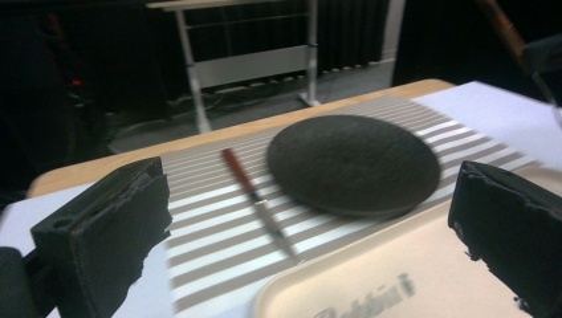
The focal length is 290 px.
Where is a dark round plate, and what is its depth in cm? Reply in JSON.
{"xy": [354, 167], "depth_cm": 36.0}
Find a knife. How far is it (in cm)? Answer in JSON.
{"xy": [260, 203], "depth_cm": 32.0}
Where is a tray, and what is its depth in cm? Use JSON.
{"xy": [404, 274], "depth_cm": 24.2}
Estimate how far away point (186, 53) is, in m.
1.528
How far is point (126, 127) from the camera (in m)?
1.850
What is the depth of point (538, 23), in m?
0.957
